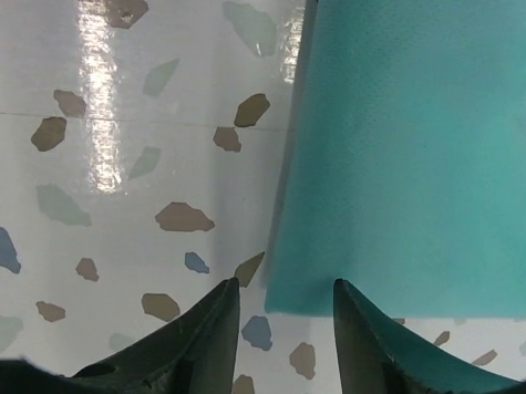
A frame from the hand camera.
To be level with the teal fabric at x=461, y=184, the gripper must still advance 0.037 meters.
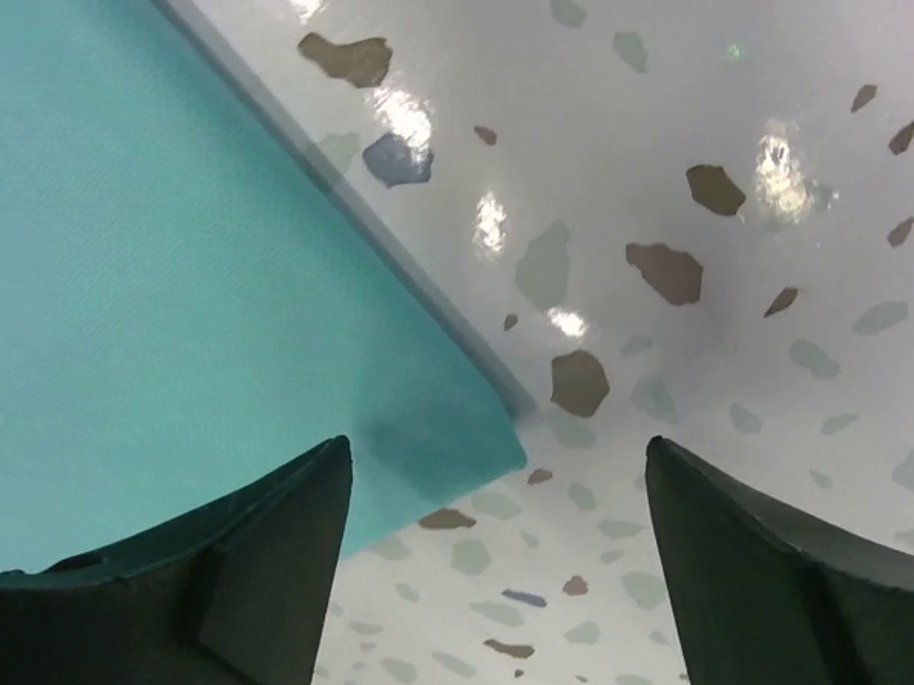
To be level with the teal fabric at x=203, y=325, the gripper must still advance 0.031 meters.
